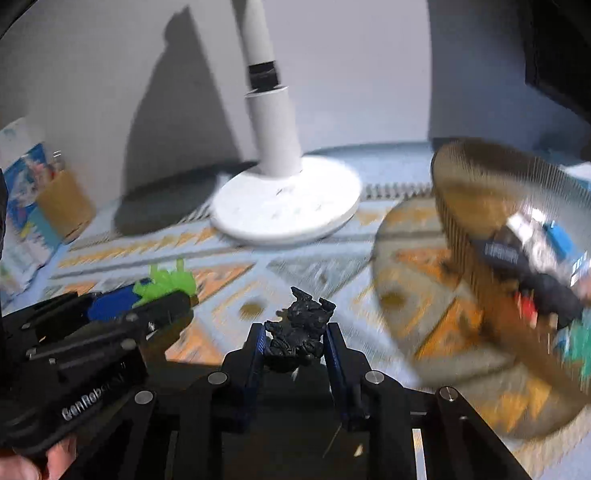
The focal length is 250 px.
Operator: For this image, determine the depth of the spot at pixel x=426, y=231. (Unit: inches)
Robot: 7.8 in
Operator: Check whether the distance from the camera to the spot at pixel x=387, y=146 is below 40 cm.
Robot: yes
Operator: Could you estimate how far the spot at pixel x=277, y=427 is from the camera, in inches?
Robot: 4.1 in
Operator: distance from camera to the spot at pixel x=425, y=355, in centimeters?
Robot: 12.1 cm
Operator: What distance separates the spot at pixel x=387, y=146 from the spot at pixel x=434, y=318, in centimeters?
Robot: 25.0 cm
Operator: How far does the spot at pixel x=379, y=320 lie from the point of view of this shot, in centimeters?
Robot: 14.5 cm
